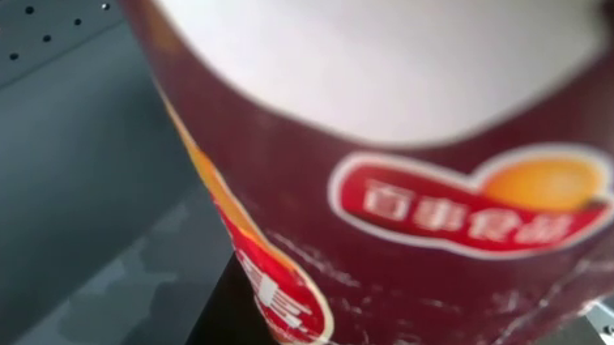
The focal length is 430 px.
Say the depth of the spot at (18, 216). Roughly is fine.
260 mm.
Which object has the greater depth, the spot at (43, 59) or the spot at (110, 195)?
The spot at (43, 59).
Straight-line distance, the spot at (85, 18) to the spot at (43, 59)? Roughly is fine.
40 mm.
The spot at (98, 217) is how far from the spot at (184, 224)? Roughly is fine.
50 mm.
